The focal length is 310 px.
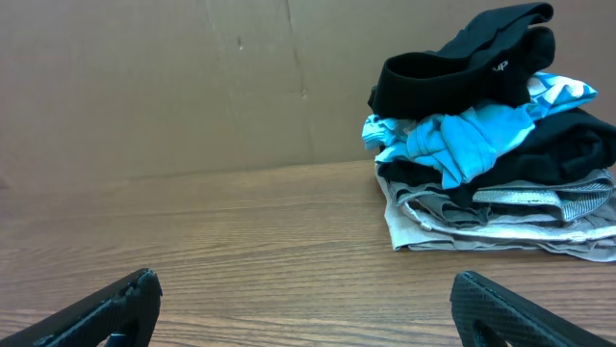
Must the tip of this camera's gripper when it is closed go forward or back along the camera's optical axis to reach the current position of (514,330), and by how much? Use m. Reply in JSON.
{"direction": "back", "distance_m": 0.027}

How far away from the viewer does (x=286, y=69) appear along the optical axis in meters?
0.588

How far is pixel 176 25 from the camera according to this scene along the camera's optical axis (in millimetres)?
574

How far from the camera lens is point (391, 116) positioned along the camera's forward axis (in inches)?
13.62

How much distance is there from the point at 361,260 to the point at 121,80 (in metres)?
0.593

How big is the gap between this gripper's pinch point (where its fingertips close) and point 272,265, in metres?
0.309

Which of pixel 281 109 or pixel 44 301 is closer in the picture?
pixel 44 301

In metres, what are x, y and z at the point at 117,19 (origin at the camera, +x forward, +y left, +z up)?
(0.582, 0.353, 0.287)

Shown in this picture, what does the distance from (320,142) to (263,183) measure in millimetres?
144

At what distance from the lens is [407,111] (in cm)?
33.5

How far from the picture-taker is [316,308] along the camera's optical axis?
319 millimetres

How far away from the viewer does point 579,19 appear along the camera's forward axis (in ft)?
1.631

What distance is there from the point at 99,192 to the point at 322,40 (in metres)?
0.582

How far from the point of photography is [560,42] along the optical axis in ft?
1.686

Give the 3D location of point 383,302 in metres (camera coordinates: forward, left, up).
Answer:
(0.314, -0.079, -0.131)

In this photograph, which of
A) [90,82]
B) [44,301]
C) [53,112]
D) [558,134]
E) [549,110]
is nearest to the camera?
[558,134]

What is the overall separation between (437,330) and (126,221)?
1.702 feet

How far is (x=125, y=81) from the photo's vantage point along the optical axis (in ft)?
2.086

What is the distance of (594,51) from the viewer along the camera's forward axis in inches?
20.18

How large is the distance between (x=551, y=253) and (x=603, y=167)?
4.01 inches

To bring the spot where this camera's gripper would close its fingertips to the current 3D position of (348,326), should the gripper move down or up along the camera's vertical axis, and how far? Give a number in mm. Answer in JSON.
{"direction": "down", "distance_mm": 111}

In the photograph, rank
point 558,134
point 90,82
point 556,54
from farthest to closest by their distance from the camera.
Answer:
point 90,82
point 556,54
point 558,134

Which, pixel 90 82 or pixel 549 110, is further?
pixel 90 82

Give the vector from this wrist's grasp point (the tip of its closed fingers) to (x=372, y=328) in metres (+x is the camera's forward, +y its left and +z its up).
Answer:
(0.194, -0.063, -0.110)

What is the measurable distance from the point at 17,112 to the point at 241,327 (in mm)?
764

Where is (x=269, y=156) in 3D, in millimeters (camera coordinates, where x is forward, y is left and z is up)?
(671, 78, 33)
